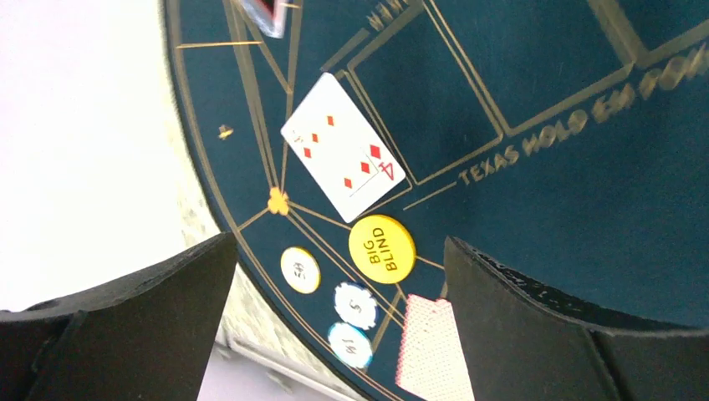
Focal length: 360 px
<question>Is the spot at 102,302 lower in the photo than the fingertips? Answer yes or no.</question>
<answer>Yes</answer>
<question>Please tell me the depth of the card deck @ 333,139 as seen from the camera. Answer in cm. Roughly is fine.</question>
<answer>26</answer>
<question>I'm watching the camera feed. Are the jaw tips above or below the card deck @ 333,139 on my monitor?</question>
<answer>Below</answer>
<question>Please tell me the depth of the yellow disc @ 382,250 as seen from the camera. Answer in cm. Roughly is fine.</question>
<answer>25</answer>
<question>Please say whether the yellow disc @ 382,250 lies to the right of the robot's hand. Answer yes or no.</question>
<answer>Yes</answer>
